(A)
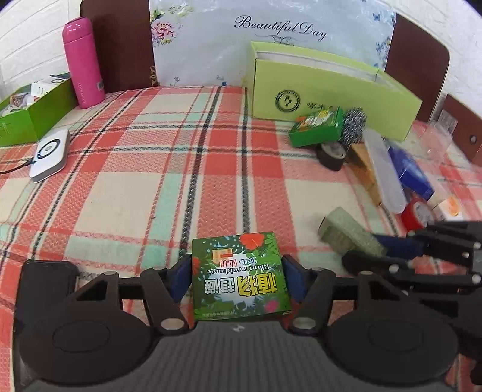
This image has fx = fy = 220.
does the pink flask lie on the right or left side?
Left

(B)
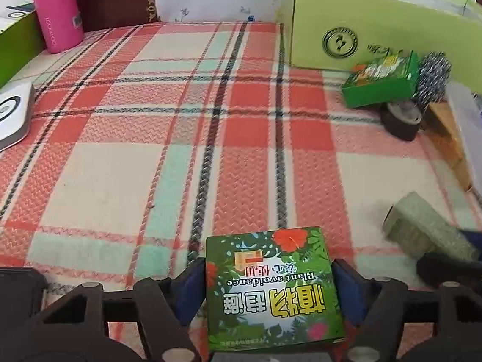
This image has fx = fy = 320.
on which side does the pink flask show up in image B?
Left

